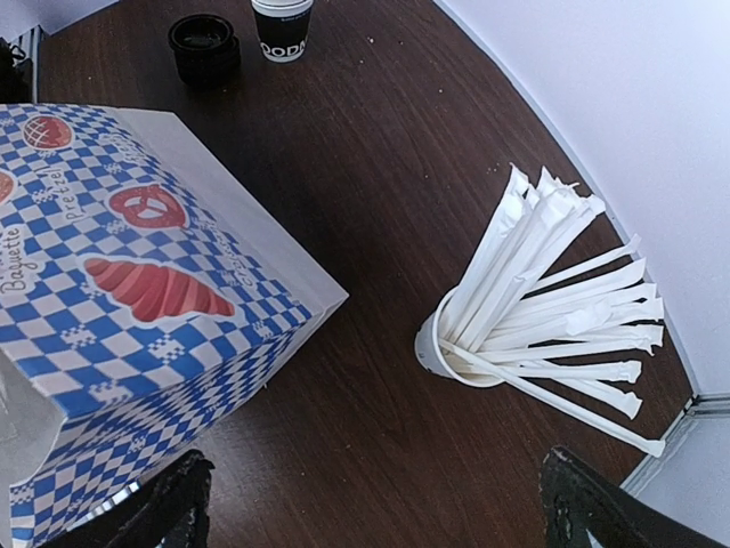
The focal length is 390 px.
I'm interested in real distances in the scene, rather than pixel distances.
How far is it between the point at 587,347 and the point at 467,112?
39.0 cm

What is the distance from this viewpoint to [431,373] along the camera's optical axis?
1.317 ft

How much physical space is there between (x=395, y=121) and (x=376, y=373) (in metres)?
0.32

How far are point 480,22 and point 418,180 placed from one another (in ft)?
1.18

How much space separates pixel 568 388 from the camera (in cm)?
42.0

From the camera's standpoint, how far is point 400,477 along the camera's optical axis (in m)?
0.36

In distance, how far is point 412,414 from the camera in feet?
1.27

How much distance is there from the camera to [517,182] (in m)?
0.22

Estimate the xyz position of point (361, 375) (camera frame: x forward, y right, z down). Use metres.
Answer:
(0.390, -0.010, 0.106)

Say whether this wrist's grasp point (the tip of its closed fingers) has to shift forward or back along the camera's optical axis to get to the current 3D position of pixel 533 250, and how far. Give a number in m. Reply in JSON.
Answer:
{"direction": "forward", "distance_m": 0.147}

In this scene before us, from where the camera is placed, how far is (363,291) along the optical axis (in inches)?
16.34

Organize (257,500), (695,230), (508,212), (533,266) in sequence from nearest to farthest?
(508,212) < (533,266) < (257,500) < (695,230)

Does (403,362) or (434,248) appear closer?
(403,362)

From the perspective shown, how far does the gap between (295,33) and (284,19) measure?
36mm

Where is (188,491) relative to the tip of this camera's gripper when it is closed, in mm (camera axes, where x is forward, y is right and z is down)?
(-14, -47, 0)

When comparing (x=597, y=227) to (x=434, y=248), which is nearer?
(x=434, y=248)

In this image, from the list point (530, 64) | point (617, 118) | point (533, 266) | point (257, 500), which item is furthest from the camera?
point (530, 64)

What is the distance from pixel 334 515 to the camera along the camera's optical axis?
344 millimetres

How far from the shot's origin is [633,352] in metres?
0.45

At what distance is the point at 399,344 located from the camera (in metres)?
0.41

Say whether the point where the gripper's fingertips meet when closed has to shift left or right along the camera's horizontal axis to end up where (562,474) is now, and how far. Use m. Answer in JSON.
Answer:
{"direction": "right", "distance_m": 0.047}

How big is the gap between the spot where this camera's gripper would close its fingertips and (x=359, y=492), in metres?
0.32

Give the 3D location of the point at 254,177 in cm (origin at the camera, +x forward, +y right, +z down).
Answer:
(43.3, -13.6, -11.0)

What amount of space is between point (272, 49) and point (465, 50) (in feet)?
1.02

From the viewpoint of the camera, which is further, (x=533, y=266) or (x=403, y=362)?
(x=403, y=362)

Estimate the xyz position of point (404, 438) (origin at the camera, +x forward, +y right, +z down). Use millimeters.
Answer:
(378, 35, 174)

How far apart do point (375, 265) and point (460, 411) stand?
185 millimetres
